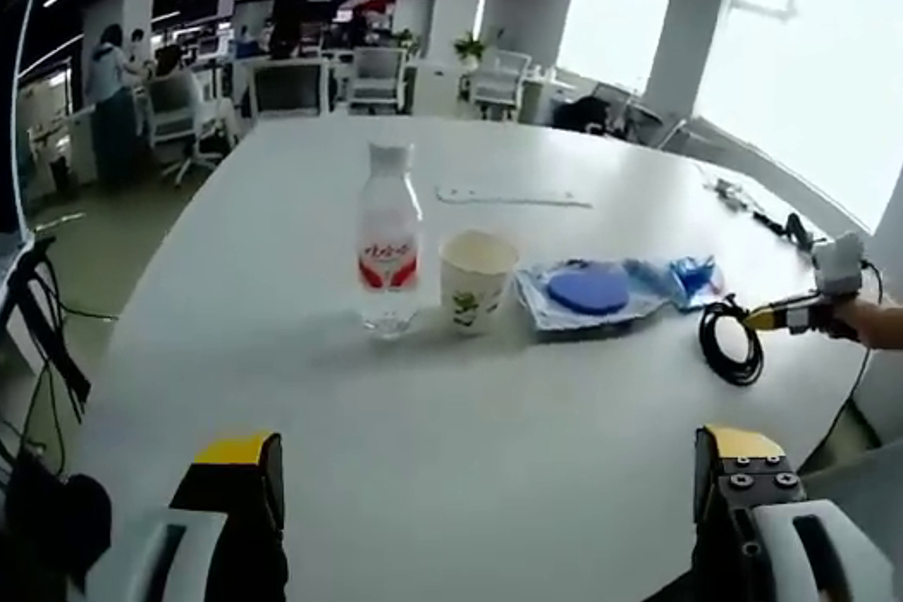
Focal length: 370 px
Which side is the blue packet on compared to the flat white strip in the image, right or left?
Right.
in the image, relative to the paper cup, is the blue packet left or right?
Right.
If the gripper picked up the paper cup, would it bring it closer to the camera or farther from the camera to place it at the blue packet?
Farther.
Based on the photo, is the paper cup narrow enough to grip with fingers that open to 1 inch? Write 1 for yes and 0 for no.
0
